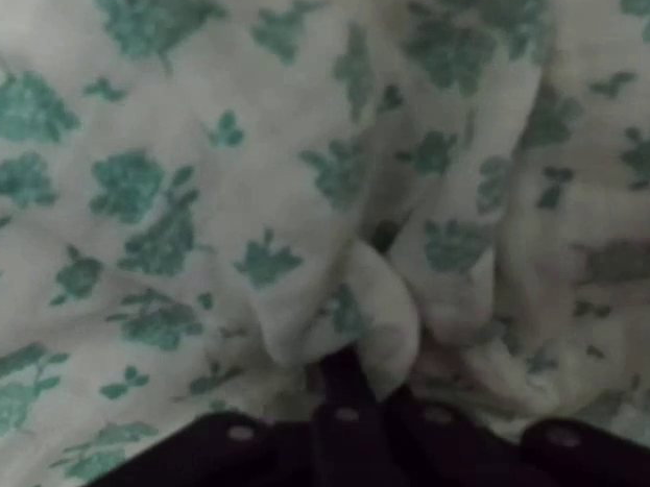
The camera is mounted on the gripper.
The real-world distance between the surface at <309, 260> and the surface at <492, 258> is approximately 0.04m.
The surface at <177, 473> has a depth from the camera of 0.11m.
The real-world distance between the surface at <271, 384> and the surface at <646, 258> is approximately 0.08m.
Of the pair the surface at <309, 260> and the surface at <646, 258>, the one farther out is the surface at <646, 258>.
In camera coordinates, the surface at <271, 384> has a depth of 0.15m.
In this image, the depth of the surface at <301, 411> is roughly 0.15m.
